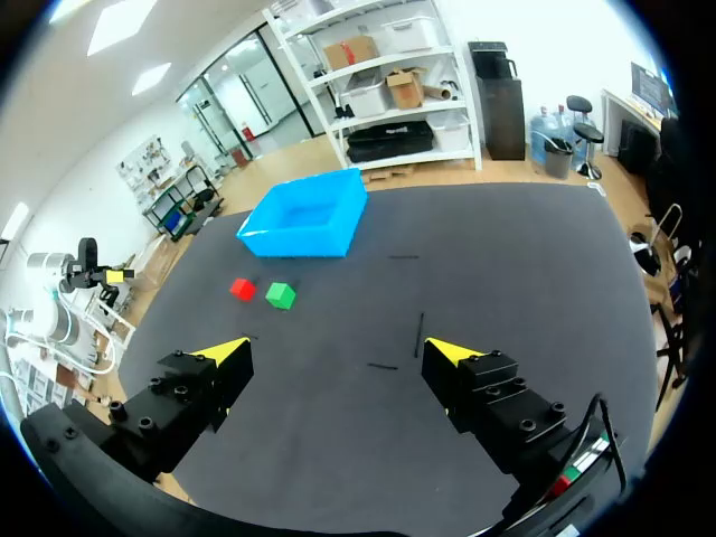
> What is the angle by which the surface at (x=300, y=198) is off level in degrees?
85 degrees
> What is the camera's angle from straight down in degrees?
43 degrees
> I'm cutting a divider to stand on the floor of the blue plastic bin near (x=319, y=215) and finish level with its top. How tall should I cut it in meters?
0.07 meters
